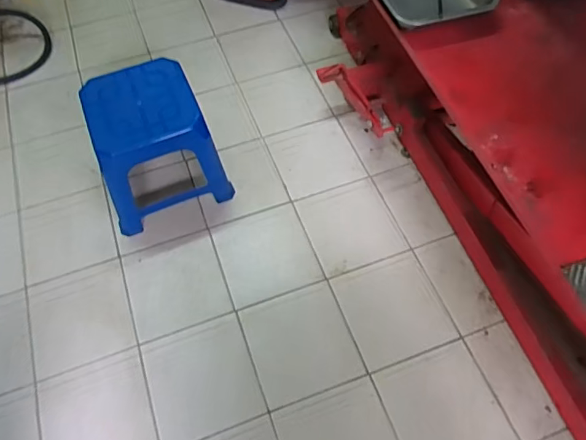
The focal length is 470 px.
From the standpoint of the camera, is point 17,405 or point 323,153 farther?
point 323,153

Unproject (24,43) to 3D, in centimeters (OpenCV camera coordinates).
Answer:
(-80.4, -52.9, 134.2)

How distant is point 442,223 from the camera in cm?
108.3

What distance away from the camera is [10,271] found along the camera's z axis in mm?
1039

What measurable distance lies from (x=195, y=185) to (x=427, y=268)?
1.819ft

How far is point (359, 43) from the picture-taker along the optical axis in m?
1.280

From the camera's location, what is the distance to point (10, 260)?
1049 mm

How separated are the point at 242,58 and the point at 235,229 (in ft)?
1.803

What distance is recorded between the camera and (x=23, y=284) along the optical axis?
1.048 m

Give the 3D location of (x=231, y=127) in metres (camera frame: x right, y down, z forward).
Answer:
(-0.163, -0.244, 1.222)

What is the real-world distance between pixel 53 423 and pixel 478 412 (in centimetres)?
76.7

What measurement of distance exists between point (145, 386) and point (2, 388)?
30.6 centimetres

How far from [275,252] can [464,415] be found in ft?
1.538

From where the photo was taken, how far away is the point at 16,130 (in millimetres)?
1186

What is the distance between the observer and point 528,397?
920mm

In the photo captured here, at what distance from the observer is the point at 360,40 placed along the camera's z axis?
127.7 cm

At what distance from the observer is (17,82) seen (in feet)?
4.146

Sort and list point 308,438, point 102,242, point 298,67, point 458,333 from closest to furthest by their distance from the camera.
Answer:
point 308,438 < point 458,333 < point 102,242 < point 298,67

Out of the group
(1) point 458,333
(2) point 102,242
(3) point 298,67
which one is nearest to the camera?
(1) point 458,333

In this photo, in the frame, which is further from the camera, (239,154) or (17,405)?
(239,154)

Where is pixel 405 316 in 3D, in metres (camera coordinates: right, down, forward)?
(0.220, 0.189, 0.972)

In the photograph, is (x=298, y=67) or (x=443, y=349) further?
(x=298, y=67)

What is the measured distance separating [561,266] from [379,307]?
1.238 ft
